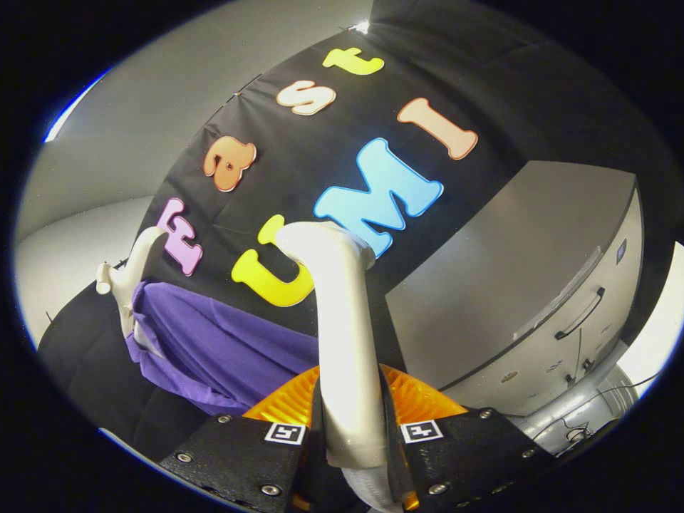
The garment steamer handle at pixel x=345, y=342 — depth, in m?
Approximately 0.119 meters.

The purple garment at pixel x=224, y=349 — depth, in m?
Approximately 0.281 meters.

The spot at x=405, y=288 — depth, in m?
Approximately 0.525 meters.

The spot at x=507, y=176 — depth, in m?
Approximately 0.641 meters.

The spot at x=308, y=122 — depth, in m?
Approximately 0.687 meters.

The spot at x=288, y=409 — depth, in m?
Approximately 0.082 meters.

